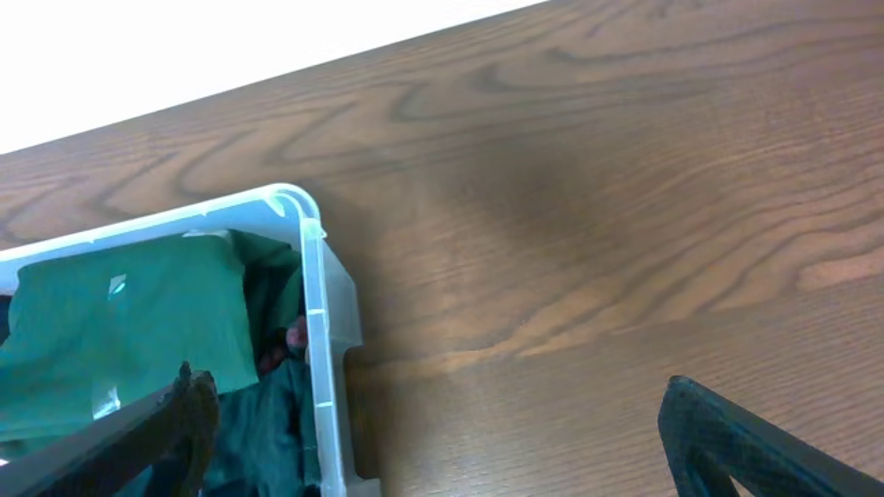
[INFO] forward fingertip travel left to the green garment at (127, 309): 155 millimeters
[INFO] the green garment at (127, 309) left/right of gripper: left
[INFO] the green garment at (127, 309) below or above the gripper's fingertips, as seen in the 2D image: above
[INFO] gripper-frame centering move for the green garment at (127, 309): 189 millimeters to the left, then 75 millimeters down
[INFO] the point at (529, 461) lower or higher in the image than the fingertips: lower
